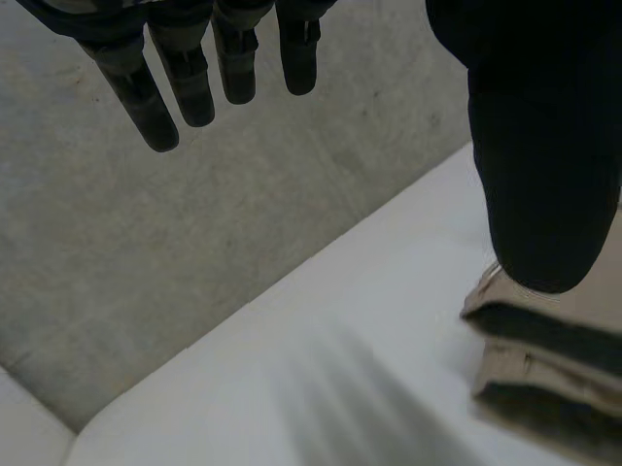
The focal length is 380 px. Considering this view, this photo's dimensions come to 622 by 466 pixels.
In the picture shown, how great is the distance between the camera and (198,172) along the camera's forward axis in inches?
22.74

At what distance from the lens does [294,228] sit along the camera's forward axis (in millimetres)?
637

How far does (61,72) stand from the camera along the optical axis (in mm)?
504

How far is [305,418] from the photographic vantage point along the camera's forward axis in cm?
35.6

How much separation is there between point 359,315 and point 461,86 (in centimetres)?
48.4

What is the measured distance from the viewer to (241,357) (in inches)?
19.71

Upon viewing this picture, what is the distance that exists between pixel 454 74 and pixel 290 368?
1.891 ft

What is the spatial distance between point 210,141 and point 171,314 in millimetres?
277

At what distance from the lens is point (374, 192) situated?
67.0 cm

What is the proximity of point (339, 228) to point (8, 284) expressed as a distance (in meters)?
0.50

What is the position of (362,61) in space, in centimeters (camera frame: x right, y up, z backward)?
(8.2, 28.7, -62.4)

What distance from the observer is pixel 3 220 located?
514 millimetres

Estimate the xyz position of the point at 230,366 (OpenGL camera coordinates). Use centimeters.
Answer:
(-10.6, -17.0, -49.6)

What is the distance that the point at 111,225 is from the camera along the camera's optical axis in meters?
0.55

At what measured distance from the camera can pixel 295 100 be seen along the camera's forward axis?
60.2cm

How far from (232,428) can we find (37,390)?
0.37 metres

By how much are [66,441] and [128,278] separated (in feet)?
0.81

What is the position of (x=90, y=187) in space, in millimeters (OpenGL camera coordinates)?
(-314, 69, -538)
